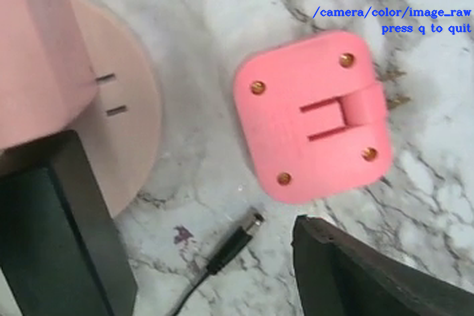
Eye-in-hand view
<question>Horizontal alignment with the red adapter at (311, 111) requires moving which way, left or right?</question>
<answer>right</answer>
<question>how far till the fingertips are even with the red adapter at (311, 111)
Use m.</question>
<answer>0.07</answer>
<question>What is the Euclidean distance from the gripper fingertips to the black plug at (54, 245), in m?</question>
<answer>0.04</answer>
